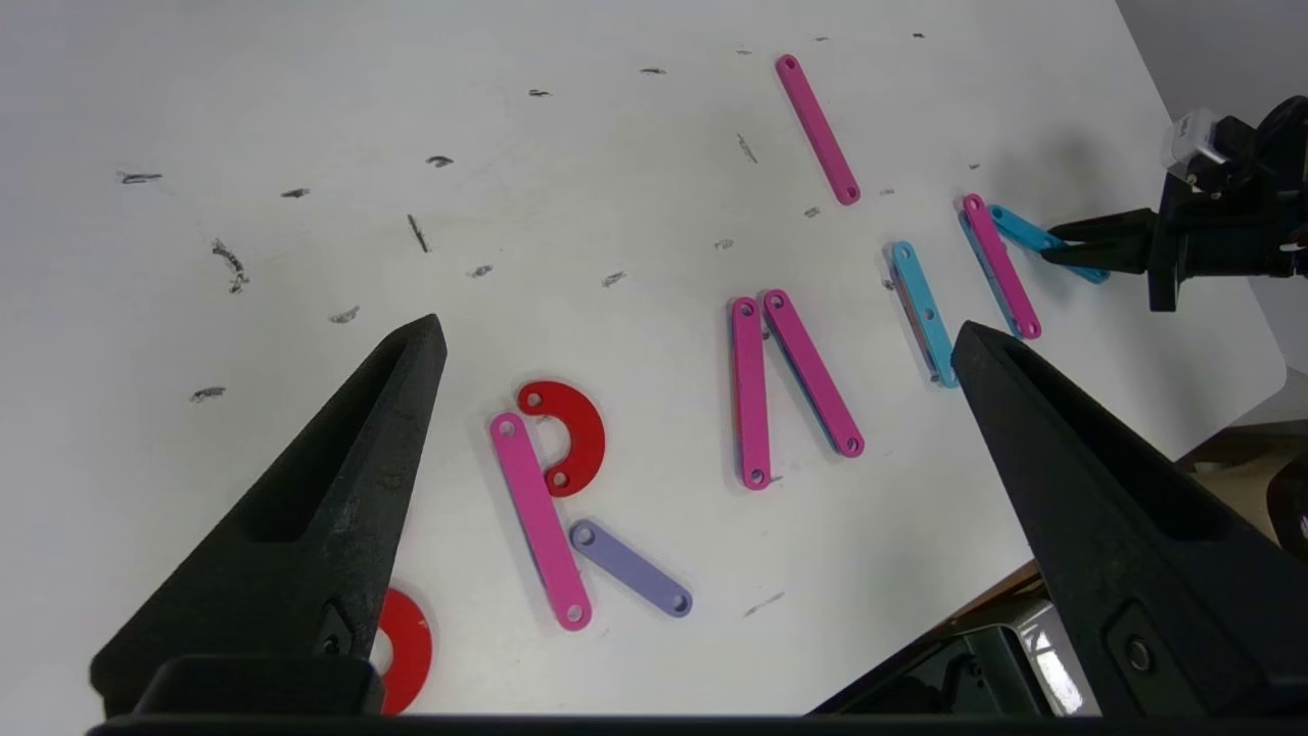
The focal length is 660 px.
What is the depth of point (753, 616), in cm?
42.2
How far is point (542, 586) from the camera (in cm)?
38.3
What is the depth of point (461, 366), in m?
0.393
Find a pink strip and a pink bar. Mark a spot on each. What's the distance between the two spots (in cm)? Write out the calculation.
Pink strip: pixel (511, 441), depth ≈ 38.2 cm
Pink bar: pixel (747, 315), depth ≈ 45.5 cm
Difference across the image ≈ 16.7 cm
Depth difference = 45.5 - 38.2 = 7.3 cm
Distance = √(difference across the image² + depth difference²) = √(16.7² + 7.3²) = 18.2 cm
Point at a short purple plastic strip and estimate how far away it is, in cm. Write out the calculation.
Position in the image: (788, 328)
Opposite edges: (769, 291), (855, 456)
Size in the image = √((855 - 769)² + (456 - 291)²) = 186 px
True size ≈ 13.0 cm
Depth = focal length · true size / size in the image = 660 · 13.0 / 186 = 46.1 cm
